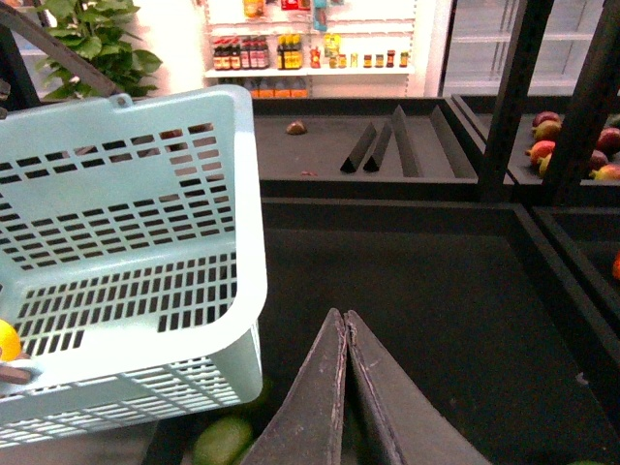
farther from camera: the surface at x=249, y=98 than the surface at x=165, y=261? True or false?
false
From the camera, how far is the surface at x=132, y=354 (inches)? Number only.
7.7
Straight-line distance, the surface at x=35, y=188 to the surface at x=401, y=153 (inches)? Number only.
39.4
What is the range offset of the surface at x=401, y=153 behind the surface at x=35, y=188 (inches)? Number only.
30.9
Does the gap between the lens and the surface at x=221, y=119 exceed 30 inches? True or false?
false
The surface at x=43, y=413 is how far from the camera (inches)? Number only.
10.2
